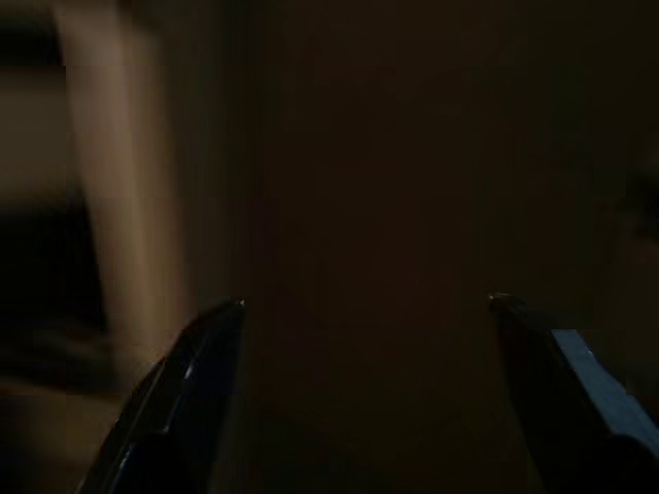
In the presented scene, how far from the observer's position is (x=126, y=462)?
0.063 m

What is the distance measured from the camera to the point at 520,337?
91 mm

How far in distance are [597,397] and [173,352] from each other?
0.249 feet

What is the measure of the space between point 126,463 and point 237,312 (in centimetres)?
4.4

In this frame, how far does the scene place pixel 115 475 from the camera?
63mm

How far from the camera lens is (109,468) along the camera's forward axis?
62 millimetres

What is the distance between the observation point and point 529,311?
0.092 meters

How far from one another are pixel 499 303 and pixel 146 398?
0.081m

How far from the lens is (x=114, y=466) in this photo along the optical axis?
0.062m

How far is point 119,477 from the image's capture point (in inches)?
2.47

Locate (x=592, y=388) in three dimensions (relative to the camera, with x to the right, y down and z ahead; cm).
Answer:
(4.4, 2.5, 7.0)

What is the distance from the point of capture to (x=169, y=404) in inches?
2.77

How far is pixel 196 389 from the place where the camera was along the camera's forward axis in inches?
3.02

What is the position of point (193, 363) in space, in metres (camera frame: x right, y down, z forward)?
(-0.026, 0.023, 0.079)

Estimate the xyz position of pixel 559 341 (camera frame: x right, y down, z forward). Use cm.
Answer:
(4.4, 1.9, 8.0)

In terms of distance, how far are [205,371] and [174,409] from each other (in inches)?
0.48
